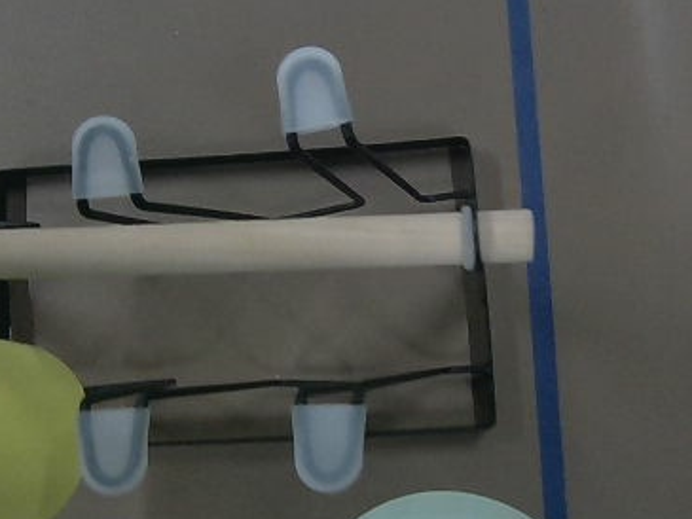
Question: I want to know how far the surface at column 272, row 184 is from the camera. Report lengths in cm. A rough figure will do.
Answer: About 44 cm.

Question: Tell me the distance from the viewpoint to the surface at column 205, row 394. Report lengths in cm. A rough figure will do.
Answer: About 43 cm.

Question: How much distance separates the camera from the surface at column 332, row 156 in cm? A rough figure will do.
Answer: About 44 cm.

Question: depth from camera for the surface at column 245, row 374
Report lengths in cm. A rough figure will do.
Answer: About 43 cm.

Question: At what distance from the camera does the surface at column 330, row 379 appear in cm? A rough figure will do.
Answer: About 42 cm.

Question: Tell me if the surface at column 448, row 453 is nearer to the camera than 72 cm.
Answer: Yes.

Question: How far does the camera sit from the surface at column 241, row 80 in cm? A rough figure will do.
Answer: About 44 cm.

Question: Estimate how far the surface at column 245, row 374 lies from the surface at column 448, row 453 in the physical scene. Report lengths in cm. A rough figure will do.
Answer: About 10 cm.

